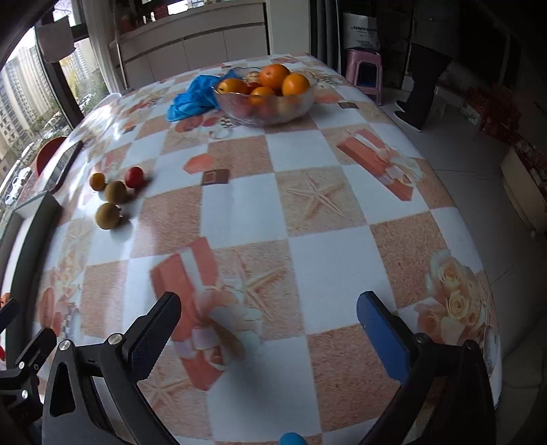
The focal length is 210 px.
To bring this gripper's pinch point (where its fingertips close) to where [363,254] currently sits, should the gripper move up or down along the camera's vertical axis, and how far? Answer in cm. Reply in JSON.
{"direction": "up", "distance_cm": 2.2}

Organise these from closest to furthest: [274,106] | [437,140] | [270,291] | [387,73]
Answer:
1. [270,291]
2. [274,106]
3. [437,140]
4. [387,73]

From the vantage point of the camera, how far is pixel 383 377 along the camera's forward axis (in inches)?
3.58

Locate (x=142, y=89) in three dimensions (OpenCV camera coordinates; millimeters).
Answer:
(-371, -425, 426)

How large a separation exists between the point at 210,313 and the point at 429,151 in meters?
1.607

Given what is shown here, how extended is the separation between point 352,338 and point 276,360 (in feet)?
0.156

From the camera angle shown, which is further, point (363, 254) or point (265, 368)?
point (363, 254)

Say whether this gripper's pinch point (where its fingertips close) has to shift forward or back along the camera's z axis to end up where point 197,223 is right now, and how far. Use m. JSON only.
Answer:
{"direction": "forward", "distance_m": 0.029}

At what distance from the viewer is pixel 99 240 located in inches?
6.22

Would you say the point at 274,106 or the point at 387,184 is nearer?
the point at 387,184

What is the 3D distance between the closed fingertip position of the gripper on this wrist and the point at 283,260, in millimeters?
22

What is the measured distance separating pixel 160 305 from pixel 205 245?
6.4 centimetres

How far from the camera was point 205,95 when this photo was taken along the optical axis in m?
0.239

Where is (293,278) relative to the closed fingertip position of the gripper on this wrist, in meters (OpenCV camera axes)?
(0.015, -0.008, 0.002)

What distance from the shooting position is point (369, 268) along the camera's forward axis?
0.129 m

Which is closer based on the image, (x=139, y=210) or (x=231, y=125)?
(x=139, y=210)

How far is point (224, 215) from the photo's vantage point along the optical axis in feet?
0.526

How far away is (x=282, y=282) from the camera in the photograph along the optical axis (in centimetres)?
13.0

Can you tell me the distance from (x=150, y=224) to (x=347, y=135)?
0.717 ft

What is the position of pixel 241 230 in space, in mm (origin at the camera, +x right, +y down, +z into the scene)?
(-20, -2, 152)

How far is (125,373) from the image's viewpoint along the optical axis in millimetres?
44

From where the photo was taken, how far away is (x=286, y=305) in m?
0.123

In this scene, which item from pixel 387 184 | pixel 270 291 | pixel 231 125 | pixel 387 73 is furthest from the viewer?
pixel 387 73

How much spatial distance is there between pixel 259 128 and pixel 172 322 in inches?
8.54

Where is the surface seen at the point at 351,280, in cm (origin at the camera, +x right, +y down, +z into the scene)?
(5.4, 3.0, 12.7)

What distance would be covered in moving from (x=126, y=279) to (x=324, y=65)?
0.538 m

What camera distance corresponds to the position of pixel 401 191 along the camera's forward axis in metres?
0.157
